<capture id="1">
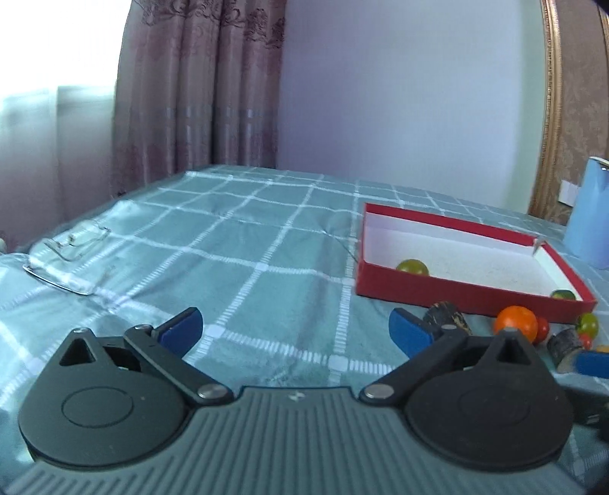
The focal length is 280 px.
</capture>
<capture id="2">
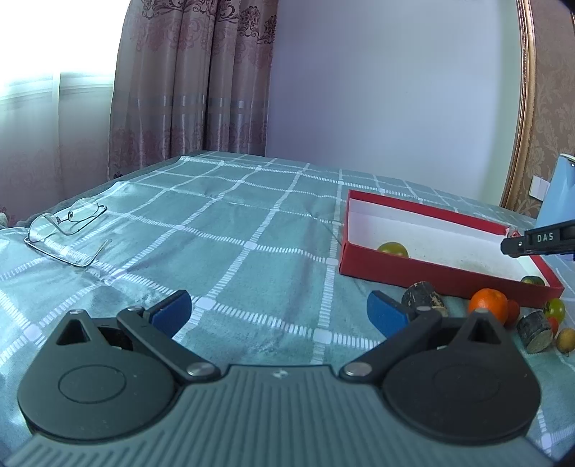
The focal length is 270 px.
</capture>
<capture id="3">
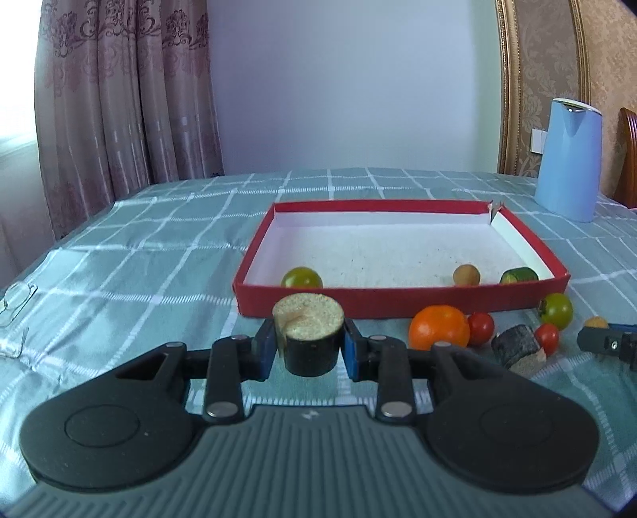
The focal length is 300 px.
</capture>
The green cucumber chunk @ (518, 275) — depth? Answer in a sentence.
The green cucumber chunk @ (518, 275) has a depth from the camera of 213 mm.
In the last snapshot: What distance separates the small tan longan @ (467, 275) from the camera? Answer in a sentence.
In camera coordinates, the small tan longan @ (467, 275) has a depth of 238 mm.
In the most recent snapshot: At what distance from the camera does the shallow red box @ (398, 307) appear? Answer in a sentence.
The shallow red box @ (398, 307) has a depth from the camera of 217 mm.
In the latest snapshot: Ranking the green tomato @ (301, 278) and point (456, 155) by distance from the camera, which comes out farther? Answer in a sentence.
Between point (456, 155) and the green tomato @ (301, 278), the one that lies farther from the camera is point (456, 155).
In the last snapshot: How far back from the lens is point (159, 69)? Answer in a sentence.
Looking through the camera, point (159, 69) is about 806 mm away.
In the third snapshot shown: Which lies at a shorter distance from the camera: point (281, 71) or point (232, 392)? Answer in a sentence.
Depth-wise, of point (281, 71) and point (232, 392), the nearer is point (232, 392).
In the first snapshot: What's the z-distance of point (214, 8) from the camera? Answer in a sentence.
Point (214, 8) appears at a camera distance of 709 mm.
